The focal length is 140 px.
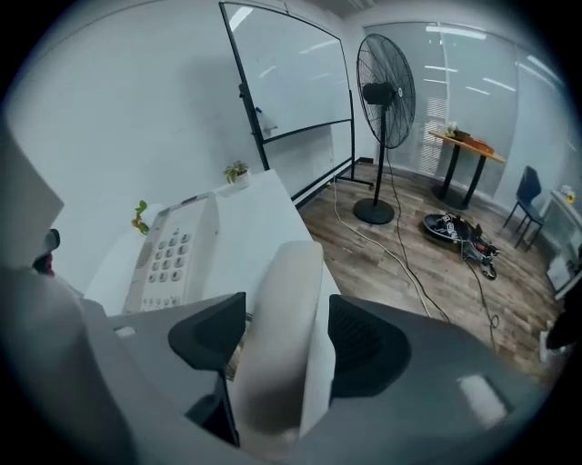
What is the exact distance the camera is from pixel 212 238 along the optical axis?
0.21m

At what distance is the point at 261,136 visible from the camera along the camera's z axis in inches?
24.78

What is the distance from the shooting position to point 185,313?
0.05 meters

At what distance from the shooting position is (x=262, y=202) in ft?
0.98

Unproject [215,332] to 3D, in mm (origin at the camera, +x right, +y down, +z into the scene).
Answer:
(-37, 52, 55)

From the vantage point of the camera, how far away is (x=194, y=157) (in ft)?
2.22

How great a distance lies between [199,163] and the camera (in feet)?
2.35

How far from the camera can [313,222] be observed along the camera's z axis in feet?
4.33

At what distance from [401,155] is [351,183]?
1111 millimetres

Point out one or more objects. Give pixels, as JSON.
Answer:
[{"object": "handset", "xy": [283, 319]}]

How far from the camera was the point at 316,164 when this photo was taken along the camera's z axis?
1.46 meters

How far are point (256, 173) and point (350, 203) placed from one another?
1.00m

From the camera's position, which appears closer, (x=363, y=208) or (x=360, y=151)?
(x=363, y=208)

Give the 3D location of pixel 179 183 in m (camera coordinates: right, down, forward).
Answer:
(-0.660, -0.277, 0.677)

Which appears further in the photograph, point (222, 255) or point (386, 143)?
point (386, 143)

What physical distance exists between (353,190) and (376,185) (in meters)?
0.51

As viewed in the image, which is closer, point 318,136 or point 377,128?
point 318,136

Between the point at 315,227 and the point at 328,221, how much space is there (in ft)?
0.50
